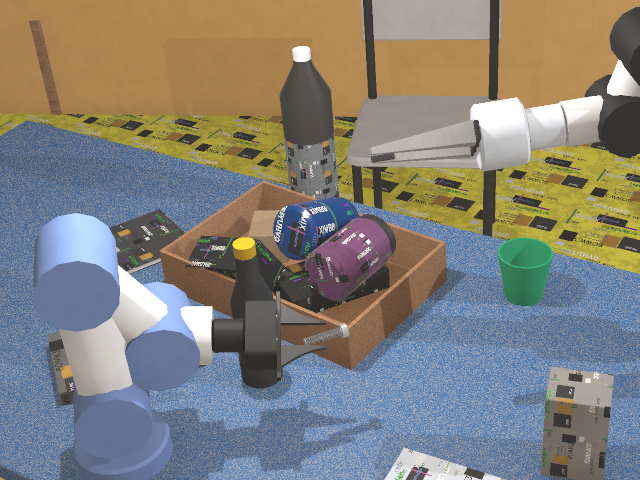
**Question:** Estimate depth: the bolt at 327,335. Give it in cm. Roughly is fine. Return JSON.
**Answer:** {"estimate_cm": 134}

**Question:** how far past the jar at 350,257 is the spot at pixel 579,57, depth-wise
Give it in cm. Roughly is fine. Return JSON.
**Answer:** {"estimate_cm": 235}

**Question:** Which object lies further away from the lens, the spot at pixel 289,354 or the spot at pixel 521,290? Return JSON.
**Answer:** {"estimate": "spot at pixel 521,290"}

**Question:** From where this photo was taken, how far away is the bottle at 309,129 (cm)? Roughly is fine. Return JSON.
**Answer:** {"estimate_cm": 173}

